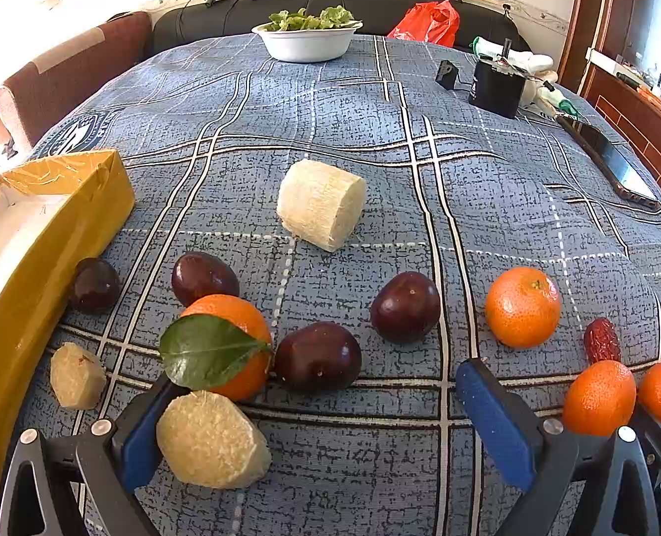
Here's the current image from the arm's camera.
Who's farther from the camera here, the spot at pixel x=468, y=142 or the spot at pixel x=420, y=440?
=> spot at pixel x=468, y=142
Which has more distance from the camera: the spot at pixel x=425, y=441 or the spot at pixel x=144, y=219?
=> spot at pixel x=144, y=219
Which is nearest the camera out of the spot at pixel x=557, y=286 and the spot at pixel x=205, y=319?
=> spot at pixel x=205, y=319
Let me know the depth of the spot at pixel x=131, y=308. (in centimetres) Leave out the unit.
=> 12.5
Between the spot at pixel x=557, y=286 and the spot at pixel x=468, y=142, what's the distance, in centimetres? Leave out the unit.
=> 10.4
Between the spot at pixel x=420, y=440 and the spot at pixel x=425, y=441, how far is it, in centimetres? Leave out the unit.
=> 0.2
